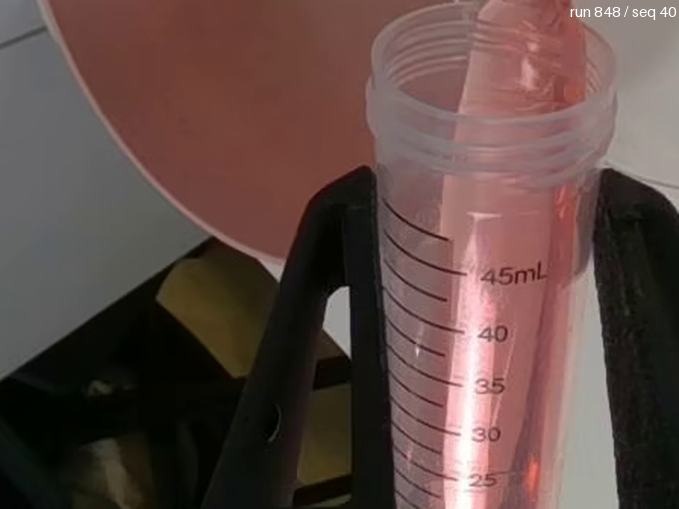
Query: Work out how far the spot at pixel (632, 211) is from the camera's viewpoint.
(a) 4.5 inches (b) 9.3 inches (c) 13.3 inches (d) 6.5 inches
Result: a
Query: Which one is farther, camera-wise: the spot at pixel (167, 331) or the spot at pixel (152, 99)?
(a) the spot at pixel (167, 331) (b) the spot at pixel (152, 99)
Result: a
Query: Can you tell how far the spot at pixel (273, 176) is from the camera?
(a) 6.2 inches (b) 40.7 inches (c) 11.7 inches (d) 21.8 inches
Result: c
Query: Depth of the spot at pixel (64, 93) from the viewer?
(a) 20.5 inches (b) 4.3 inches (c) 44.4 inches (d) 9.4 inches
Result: a
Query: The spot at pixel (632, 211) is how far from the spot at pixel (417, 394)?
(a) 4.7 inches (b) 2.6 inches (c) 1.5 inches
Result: c
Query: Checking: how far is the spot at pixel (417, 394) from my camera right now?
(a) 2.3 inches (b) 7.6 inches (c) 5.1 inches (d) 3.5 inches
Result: c
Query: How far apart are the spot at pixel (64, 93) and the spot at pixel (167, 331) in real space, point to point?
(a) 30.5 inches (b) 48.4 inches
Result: a
